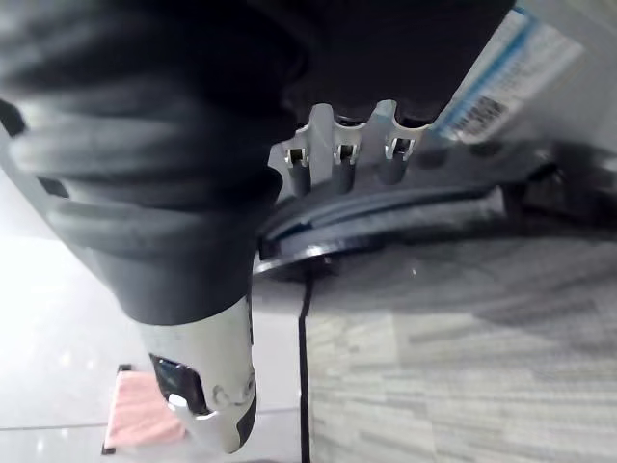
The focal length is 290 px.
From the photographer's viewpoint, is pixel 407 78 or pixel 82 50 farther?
pixel 407 78

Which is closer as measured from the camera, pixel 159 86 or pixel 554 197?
pixel 159 86

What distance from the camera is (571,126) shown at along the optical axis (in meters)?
0.159

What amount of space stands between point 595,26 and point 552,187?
0.105 meters

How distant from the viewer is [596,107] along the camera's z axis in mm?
144

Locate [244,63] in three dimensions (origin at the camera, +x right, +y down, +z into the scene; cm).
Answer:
(-0.8, -2.7, 4.4)

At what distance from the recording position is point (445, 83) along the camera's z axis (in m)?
0.074

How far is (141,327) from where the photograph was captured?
0.260 ft

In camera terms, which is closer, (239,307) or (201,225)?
(201,225)

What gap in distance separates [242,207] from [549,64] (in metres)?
0.170

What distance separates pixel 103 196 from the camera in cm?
5.6

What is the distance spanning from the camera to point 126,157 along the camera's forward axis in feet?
0.165

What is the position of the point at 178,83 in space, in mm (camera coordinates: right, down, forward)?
(-18, -23, 42)

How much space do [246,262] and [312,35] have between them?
0.052m

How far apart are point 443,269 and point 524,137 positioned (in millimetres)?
109

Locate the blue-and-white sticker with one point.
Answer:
[501, 78]

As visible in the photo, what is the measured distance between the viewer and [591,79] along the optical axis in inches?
5.32

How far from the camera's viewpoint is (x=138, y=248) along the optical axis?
0.060 m
